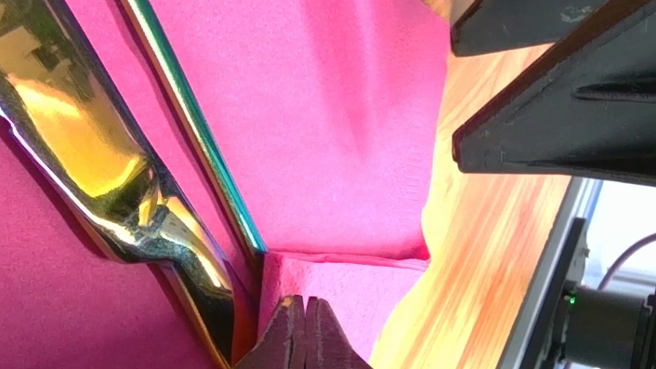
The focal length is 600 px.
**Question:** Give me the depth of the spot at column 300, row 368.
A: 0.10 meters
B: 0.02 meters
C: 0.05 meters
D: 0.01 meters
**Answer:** A

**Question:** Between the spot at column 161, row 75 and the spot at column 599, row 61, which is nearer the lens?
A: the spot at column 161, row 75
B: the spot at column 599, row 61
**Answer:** A

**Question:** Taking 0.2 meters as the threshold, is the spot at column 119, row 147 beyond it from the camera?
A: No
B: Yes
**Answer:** A

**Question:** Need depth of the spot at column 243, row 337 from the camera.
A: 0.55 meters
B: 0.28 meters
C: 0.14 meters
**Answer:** C

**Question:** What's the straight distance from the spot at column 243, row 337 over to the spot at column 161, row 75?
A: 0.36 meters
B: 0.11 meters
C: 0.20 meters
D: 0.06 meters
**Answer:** D

